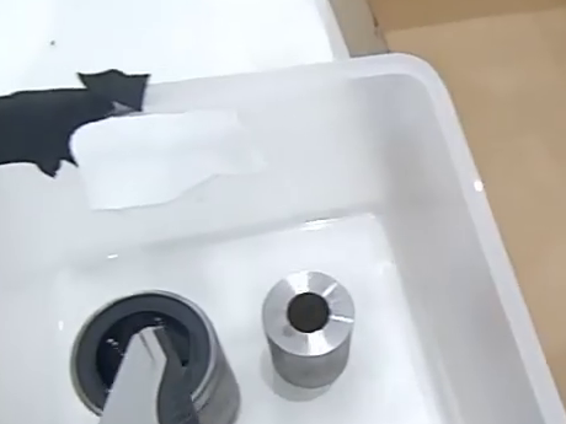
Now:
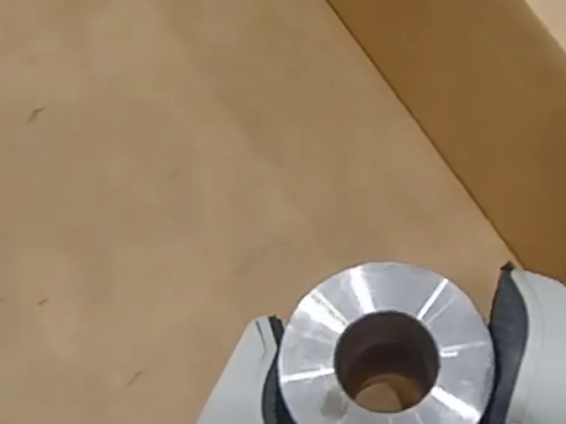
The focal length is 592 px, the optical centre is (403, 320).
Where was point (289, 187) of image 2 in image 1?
out of view
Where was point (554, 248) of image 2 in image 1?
out of view
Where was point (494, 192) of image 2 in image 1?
out of view
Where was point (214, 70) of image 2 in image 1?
out of view
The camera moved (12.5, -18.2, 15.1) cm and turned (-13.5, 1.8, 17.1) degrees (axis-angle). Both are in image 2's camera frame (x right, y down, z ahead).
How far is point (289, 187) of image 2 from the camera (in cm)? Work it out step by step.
Same point in image 1: out of view, so can't triangulate
Depth ≈ 17.3 cm
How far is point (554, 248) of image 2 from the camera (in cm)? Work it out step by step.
Same point in image 1: out of view, so can't triangulate
Depth ≈ 15.3 cm
